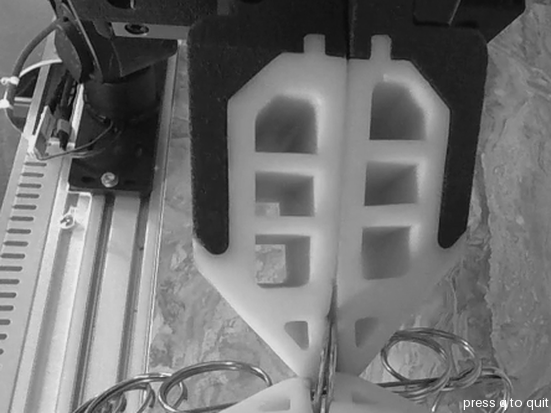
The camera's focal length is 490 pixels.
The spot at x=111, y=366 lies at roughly 38 centimetres from the camera.
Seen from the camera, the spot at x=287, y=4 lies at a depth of 8 centimetres.
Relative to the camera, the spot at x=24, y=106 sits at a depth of 48 centimetres.
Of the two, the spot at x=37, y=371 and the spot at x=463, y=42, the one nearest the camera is the spot at x=463, y=42.
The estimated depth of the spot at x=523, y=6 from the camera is 11 centimetres.
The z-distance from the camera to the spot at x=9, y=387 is 36 centimetres.
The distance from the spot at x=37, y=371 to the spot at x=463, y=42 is 38 centimetres.
